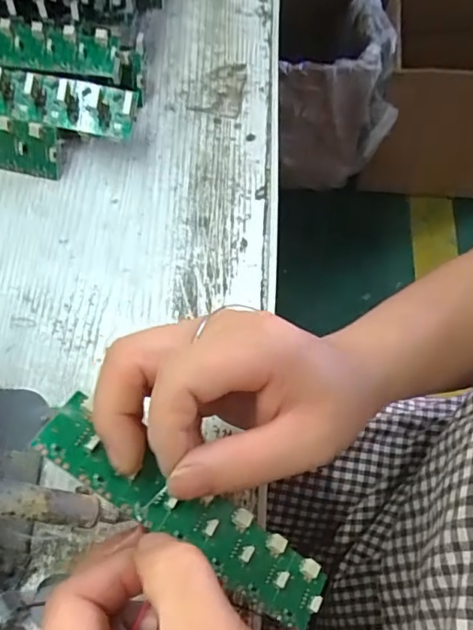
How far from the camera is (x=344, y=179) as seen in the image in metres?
1.196

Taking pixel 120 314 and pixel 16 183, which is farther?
pixel 16 183

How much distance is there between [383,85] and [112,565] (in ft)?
3.466

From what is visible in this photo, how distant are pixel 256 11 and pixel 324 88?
648 mm

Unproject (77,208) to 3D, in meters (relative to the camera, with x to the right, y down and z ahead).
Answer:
(-0.101, -0.060, 0.350)

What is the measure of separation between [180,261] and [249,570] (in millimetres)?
194

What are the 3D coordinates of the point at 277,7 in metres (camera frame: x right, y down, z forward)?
(0.032, -0.221, 0.452)

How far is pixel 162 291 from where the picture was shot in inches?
12.59

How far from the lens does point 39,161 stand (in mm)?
354

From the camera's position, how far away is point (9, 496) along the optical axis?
0.153 m

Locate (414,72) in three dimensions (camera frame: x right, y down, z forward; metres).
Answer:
(0.317, -0.403, 1.023)

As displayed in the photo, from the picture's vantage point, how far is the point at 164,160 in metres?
0.371

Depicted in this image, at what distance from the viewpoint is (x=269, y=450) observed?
0.188 meters

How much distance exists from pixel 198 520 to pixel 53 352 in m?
0.145

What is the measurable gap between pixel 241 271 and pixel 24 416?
0.500ft

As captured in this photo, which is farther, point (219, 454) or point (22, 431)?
point (22, 431)

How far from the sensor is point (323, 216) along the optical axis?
1355 millimetres

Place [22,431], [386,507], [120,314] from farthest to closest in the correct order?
[386,507] → [120,314] → [22,431]

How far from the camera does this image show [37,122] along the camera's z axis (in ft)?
1.137

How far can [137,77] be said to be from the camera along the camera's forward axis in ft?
1.271

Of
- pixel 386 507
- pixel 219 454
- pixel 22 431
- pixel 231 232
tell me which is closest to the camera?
pixel 219 454

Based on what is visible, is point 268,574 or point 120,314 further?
point 120,314
